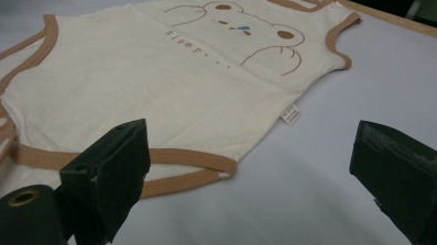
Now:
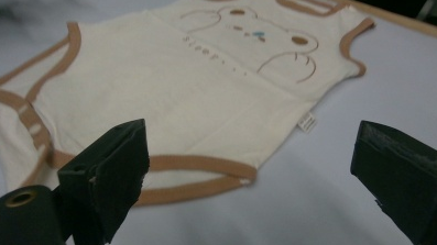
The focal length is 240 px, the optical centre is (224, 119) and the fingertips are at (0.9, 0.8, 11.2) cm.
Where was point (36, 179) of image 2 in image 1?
out of view
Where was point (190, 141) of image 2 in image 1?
[168, 134]
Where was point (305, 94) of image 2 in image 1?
[290, 87]
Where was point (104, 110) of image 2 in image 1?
[77, 103]
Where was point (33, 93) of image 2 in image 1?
[2, 87]
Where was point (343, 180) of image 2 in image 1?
[336, 174]
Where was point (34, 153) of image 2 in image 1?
out of view
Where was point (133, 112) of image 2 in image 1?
[109, 105]
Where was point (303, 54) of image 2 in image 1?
[288, 47]
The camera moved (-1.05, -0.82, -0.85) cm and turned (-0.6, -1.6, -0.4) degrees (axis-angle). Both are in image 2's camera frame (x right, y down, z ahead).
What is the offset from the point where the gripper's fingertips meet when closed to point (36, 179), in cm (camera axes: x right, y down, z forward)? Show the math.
Same point in image 1: out of view, so can't triangulate
Depth by eye ~ 16.2 cm
Right of the camera = (x - centre x) * depth / focal length = (36 - 224) * 16.2 / 240 = -12.7 cm
Down from the camera = (y - centre y) * depth / focal length = (179 - 119) * 16.2 / 240 = 4.0 cm
From the fingertips = (right, down, depth) - fingertips = (-12.7, 4.0, 16.2) - (0.9, 0.8, 11.2) = (-13.6, 3.2, 5.0) cm
If I closed now, would that point be between the fingertips? no
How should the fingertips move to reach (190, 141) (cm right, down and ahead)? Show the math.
Same point in image 1: (168, 134)
Lens distortion: small
With the camera's turn undone = (168, 134) rotated by (0.6, 1.6, 0.4) degrees = (175, 131)
Shift in x = 175 - 190 = -15 px
Pixels from centre = 175 - 224 = -49 px
Depth = (focal length * move right - pixels from centre * move ahead) / shift = (240 * (-1.05) - (-49) * (-0.85)) / (-15) = (-252 - 41.65) / (-15) = -293.65 / (-15) = 19.6 cm
Right of the camera = (x - centre x) * depth / focal length = (190 - 224) * 19.6 / 240 = -2.8 cm
Down from the camera = (y - centre y) * depth / focal length = (141 - 119) * 19.6 / 240 = 1.8 cm
From the fingertips = (right, down, depth) - fingertips = (-2.8, 1.8, 19.6) - (0.9, 0.8, 11.2) = (-3.7, 1.0, 8.4) cm
If I closed now, would that point be between the fingertips? no
